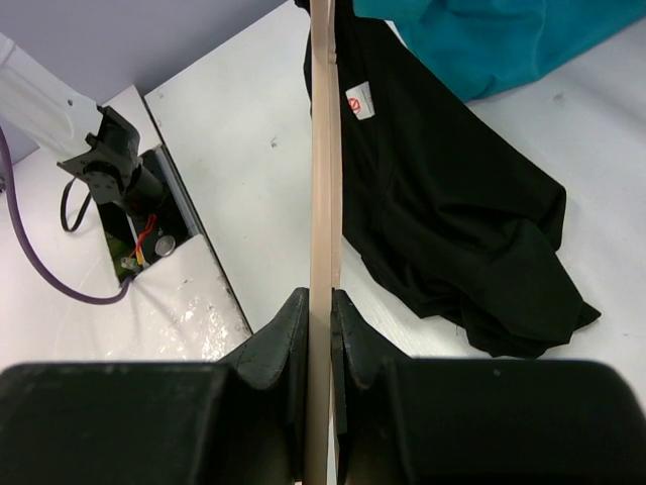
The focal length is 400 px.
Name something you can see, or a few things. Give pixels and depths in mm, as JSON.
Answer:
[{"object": "t-shirt", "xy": [454, 222], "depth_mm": 357}]

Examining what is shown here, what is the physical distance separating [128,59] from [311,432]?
0.766 m

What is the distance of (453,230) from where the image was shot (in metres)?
0.360

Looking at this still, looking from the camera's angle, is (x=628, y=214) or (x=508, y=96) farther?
(x=508, y=96)

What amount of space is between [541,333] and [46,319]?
59.3 centimetres

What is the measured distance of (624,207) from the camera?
38.3 cm

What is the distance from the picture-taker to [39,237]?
0.617 meters

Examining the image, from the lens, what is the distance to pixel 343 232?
0.423 meters

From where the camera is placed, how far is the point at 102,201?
19.52 inches

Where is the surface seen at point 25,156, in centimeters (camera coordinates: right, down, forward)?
(-54.5, -15.7, 73.0)

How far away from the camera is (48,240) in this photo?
0.607 m

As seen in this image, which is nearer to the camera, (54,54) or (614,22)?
(614,22)

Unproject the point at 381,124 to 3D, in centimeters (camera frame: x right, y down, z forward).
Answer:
(5.6, -10.6, 36.5)

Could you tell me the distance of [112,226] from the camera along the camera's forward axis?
22.68 inches

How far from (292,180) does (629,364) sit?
0.395 m

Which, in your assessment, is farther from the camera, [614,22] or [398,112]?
[614,22]

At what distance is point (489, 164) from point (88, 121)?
0.416m

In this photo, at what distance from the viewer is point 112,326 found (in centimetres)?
49.7
